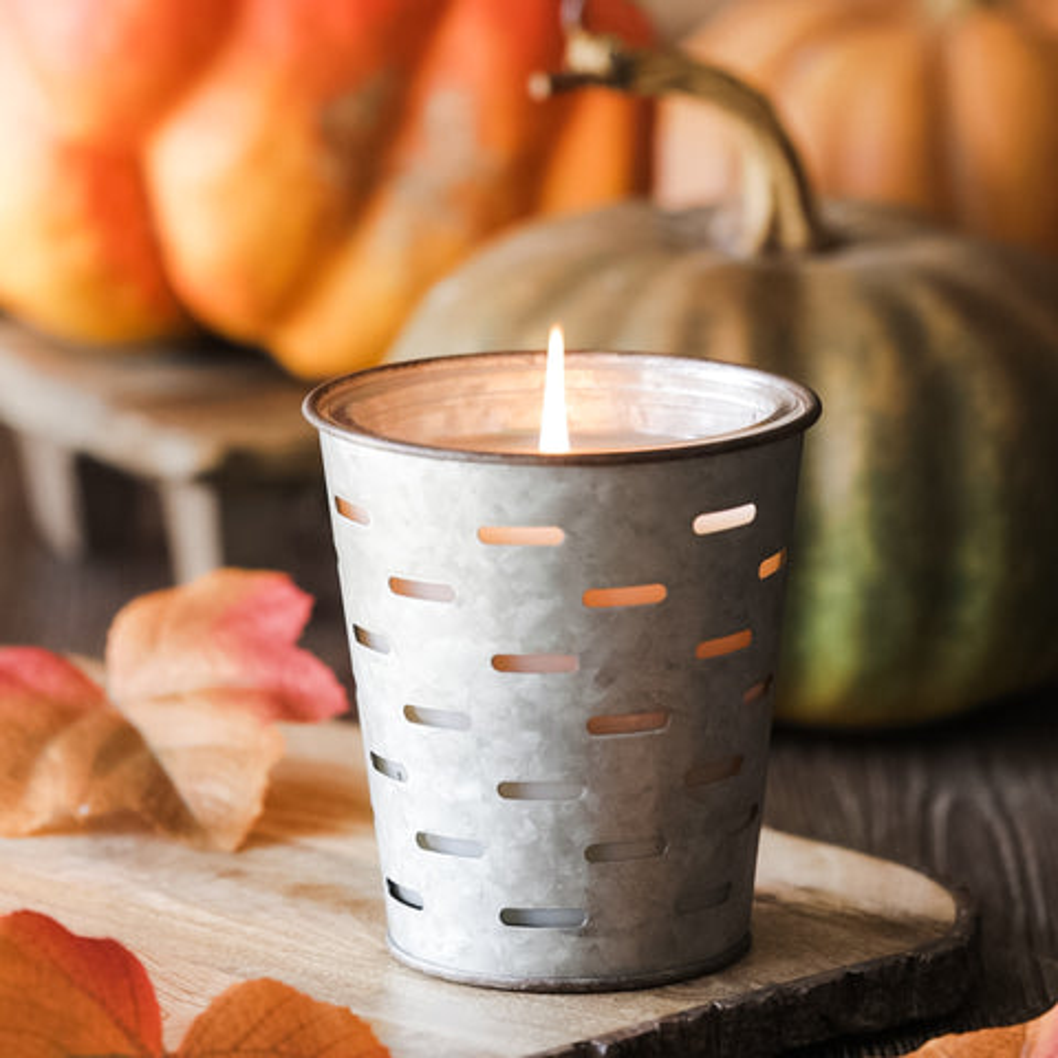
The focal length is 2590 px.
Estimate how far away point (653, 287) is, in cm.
66.2
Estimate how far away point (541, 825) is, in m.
0.458
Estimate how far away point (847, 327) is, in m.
0.643
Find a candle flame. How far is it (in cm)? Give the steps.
Location: (554, 395)
Edge pixels: (554, 452), (556, 325)
Span in pixels = sqrt((556 - 554)**2 + (452 - 325)**2) = 127 px
True span ~ 2.3 cm
Distance from the camera = focal length * true span / span in pixels = 2590 * 2.3 / 127 = 46.9 cm
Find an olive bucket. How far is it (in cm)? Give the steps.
Location: (563, 653)
Edge pixels: (571, 353), (571, 988)
Span in pixels = 988 - 353 = 635 px
True span ~ 11.2 cm
Distance from the camera = focal length * true span / span in pixels = 2590 * 11.2 / 635 = 45.7 cm
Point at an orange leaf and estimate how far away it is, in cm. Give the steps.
Location: (223, 646)
Edge pixels: (109, 635), (333, 675)
Span in pixels = sqrt((333 - 109)**2 + (675 - 635)**2) = 228 px
True span ~ 4.9 cm
Distance from the camera = focal length * true span / span in pixels = 2590 * 4.9 / 228 = 55.7 cm
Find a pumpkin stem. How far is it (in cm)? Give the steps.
Location: (750, 113)
Edge pixels: (574, 25), (827, 239)
Span in pixels = sqrt((827 - 574)**2 + (239 - 25)**2) = 331 px
True span ~ 8.6 cm
Distance from the camera = focal length * true span / span in pixels = 2590 * 8.6 / 331 = 67.3 cm
